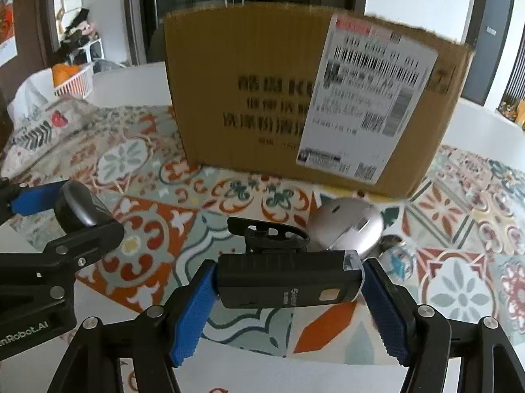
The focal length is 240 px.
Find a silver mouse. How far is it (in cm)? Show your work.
Location: (349, 226)
Opposite edges: (310, 217), (382, 233)
Apparent size = sqrt((382 - 310)^2 + (233 - 217)^2) = 74 px
Actual size ≈ 5.5 cm
Depth = focal length * actual size / apparent size = 240 * 5.5 / 74 = 17.8 cm
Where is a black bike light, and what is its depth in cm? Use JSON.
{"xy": [285, 278], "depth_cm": 10.7}
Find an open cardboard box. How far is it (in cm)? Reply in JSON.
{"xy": [306, 94], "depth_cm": 16.5}
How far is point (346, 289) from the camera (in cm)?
11.3
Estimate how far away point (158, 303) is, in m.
0.142
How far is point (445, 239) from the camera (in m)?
0.192
